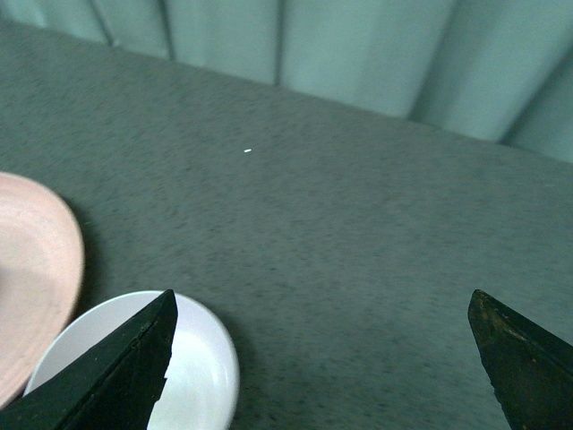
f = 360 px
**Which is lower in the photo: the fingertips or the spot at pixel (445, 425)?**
The spot at pixel (445, 425) is lower in the photo.

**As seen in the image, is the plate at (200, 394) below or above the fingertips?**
The plate at (200, 394) appears below the fingertips in the image.

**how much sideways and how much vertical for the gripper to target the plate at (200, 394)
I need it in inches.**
Adjust 2.7 inches to the left and 6.2 inches down.

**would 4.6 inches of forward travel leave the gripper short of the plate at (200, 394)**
No

